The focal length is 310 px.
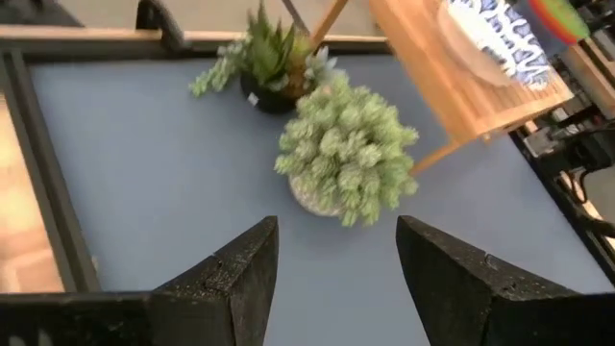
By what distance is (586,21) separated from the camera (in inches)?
58.33

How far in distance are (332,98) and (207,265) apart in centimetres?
27.8

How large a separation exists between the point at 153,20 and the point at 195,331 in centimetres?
42.4

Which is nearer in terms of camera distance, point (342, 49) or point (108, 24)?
point (108, 24)

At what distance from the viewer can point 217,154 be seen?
1.189ft

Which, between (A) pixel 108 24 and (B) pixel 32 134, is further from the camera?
(A) pixel 108 24

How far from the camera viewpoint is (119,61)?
352 mm

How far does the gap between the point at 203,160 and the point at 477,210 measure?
0.474 meters

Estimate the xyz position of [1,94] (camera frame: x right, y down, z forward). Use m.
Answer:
(-0.275, -0.073, 0.274)

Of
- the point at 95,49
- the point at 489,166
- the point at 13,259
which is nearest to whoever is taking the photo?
the point at 13,259

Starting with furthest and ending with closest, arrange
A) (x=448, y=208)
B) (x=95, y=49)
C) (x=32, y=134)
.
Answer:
(x=448, y=208)
(x=95, y=49)
(x=32, y=134)

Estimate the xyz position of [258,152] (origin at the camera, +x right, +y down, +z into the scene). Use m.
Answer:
(-0.066, -0.030, 0.391)

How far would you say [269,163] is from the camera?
1.285 feet

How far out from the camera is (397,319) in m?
0.382

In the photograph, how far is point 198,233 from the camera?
315 mm

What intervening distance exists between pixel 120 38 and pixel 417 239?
0.401m

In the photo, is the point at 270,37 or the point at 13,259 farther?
the point at 270,37

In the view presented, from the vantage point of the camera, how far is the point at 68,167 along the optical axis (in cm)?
28.4

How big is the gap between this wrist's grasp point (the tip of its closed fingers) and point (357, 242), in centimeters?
30.6

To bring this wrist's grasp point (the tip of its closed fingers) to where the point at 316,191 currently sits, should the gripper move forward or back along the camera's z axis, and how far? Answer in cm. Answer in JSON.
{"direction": "forward", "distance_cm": 21.5}

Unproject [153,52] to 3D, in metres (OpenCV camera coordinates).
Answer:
(-0.187, -0.148, 0.368)

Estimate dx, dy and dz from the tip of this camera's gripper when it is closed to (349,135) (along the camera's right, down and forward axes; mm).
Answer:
(27, -59, 191)

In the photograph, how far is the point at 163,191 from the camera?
31.6 centimetres

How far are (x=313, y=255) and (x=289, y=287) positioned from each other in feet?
0.159

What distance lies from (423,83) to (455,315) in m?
0.326

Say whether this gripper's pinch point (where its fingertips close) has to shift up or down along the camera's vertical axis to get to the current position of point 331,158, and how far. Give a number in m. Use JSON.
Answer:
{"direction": "up", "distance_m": 0.036}

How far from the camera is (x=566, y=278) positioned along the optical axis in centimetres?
59.5
